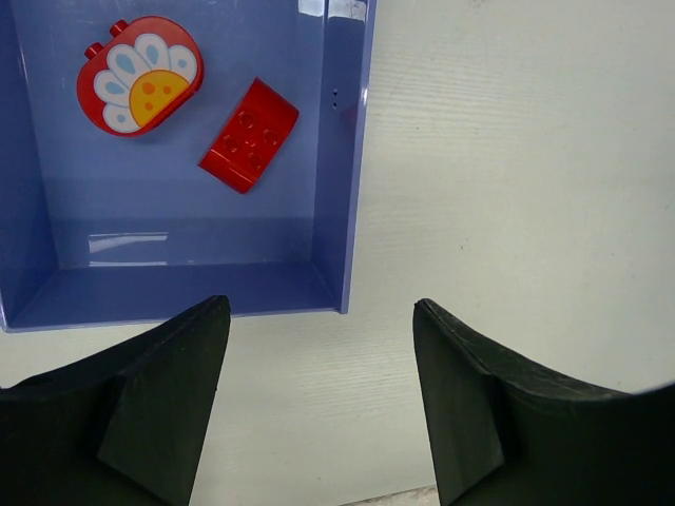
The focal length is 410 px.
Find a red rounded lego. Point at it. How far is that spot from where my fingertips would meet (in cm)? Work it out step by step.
Where the fingertips would meet: at (318, 306), depth ~ 14.9 cm
Red rounded lego: at (134, 79), depth ~ 19.3 cm
Forward = object depth - fingertip depth = 19.3 - 14.9 = 4.4 cm
Right of the fingertips ~ -8.9 cm
Down from the fingertips ~ -10.2 cm
Straight-line distance = sqrt(forward**2 + right**2 + down**2) = sqrt(4.4**2 + (-8.9)**2 + (-10.2)**2) = 14.2 cm
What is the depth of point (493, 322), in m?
0.36
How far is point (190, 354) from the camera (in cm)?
10.9
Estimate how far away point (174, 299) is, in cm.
22.4
